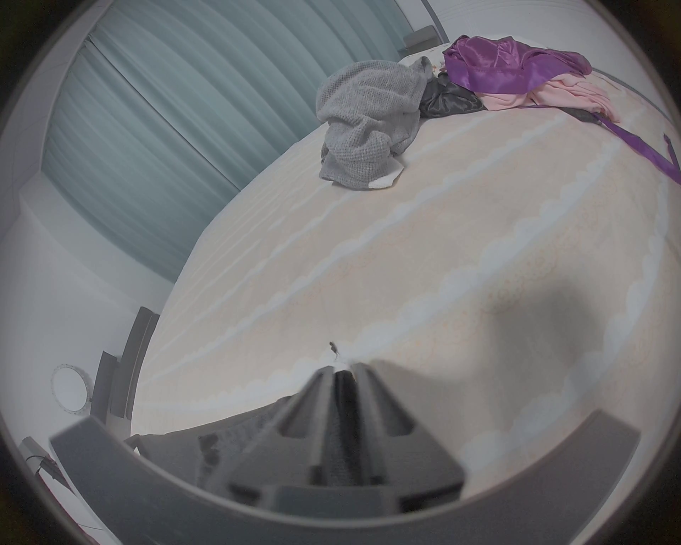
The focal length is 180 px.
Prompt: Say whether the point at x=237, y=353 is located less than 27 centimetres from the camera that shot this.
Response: Yes

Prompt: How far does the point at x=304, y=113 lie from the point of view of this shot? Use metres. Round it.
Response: 0.96 metres

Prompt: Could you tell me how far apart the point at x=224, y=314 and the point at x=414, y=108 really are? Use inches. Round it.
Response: 15 inches

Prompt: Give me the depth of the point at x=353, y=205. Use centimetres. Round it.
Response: 19 centimetres

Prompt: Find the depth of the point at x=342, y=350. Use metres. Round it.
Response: 0.11 metres

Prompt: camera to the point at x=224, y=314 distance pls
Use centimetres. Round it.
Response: 23 centimetres

